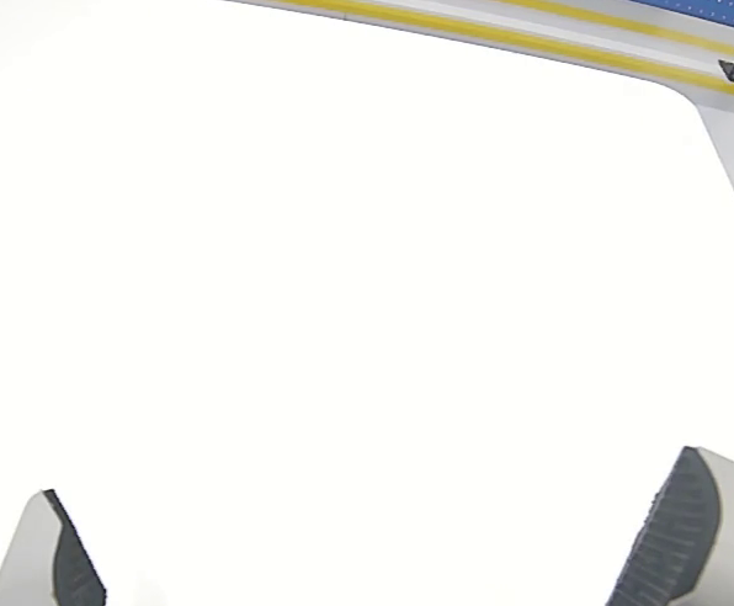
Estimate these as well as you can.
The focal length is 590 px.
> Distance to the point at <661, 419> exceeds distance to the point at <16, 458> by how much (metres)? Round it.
0.05
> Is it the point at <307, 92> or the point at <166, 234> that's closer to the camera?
point at <166, 234>
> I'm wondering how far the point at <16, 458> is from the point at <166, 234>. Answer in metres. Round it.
0.12
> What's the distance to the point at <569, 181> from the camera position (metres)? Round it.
0.37
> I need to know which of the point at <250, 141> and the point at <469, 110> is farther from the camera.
point at <469, 110>
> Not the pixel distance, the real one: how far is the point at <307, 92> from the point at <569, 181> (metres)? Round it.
0.17
